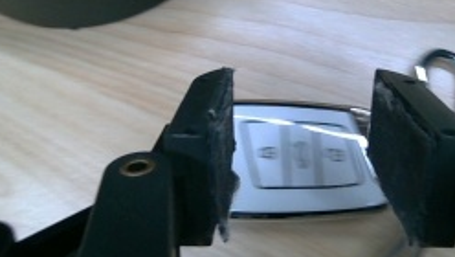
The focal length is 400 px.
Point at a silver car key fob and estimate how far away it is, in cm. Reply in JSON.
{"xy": [301, 166], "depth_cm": 13.0}
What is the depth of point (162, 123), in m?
0.15
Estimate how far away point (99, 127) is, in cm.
15.4
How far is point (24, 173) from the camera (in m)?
0.15
